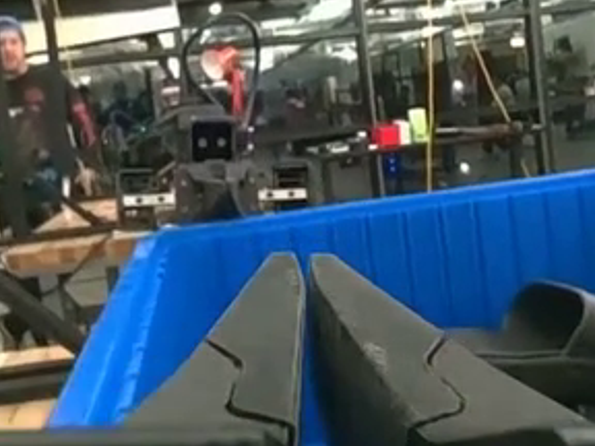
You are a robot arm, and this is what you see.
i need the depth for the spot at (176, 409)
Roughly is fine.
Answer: About 0.06 m
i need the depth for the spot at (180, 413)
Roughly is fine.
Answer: About 0.06 m
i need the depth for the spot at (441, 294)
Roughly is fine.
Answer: About 0.60 m
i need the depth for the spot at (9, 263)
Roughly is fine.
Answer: About 1.60 m
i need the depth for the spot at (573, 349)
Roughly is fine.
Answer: About 0.46 m
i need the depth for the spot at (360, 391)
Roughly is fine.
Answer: About 0.08 m
